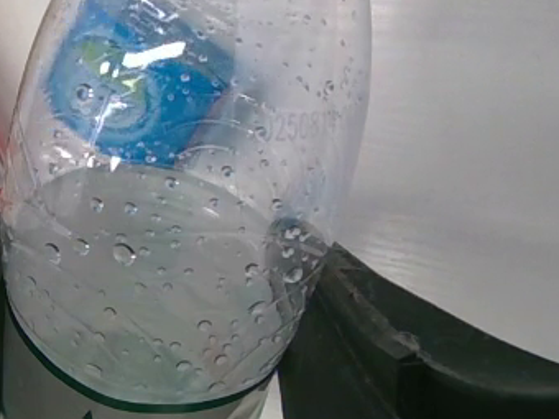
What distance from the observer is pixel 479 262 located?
26.2 centimetres

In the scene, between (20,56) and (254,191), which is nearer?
(254,191)

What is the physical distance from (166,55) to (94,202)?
2.3cm

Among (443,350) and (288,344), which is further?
(288,344)

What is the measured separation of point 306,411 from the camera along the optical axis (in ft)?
0.38

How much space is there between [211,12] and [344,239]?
184mm

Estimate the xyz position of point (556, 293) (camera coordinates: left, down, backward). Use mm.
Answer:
(-90, 27, -258)

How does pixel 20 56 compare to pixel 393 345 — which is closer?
pixel 393 345

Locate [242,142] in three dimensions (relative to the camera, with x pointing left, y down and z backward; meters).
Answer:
(0.005, -0.009, -0.098)

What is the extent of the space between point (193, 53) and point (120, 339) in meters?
0.04

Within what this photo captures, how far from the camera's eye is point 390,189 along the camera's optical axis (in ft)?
0.86

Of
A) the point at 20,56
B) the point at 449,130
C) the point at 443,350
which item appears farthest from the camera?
the point at 20,56

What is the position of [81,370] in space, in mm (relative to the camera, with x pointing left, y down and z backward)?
(30, 24, -105)

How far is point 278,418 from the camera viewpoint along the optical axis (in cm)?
29.3

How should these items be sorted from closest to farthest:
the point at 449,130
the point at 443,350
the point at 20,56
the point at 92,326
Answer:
the point at 443,350 → the point at 92,326 → the point at 449,130 → the point at 20,56

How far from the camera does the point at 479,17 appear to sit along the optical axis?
0.24 meters

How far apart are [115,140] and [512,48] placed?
0.599 ft

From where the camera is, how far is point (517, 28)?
0.24 metres

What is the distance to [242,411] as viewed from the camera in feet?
0.39

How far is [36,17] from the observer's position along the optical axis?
280 mm

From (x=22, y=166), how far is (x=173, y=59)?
3.1cm

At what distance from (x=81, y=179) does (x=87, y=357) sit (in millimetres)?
27

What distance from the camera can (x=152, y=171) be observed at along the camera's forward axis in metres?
0.10
